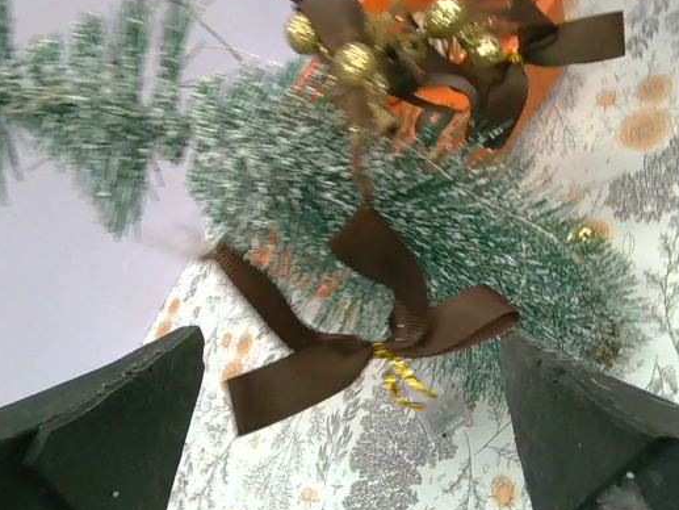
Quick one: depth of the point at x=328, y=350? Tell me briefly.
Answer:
Somewhere near 17.5 cm.
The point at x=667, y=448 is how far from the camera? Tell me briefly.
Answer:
Depth: 6.6 cm.
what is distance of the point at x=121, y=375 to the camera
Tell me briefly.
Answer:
I'd estimate 10.1 cm.
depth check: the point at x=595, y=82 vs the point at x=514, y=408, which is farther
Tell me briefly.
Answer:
My answer is the point at x=595, y=82.
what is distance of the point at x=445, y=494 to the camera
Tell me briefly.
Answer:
Around 39.6 cm.
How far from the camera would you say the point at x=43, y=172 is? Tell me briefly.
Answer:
Around 66.8 cm.
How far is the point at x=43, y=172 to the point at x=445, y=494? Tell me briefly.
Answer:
It's about 61.4 cm.
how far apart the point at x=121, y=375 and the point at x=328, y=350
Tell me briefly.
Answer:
They're about 8.4 cm apart.
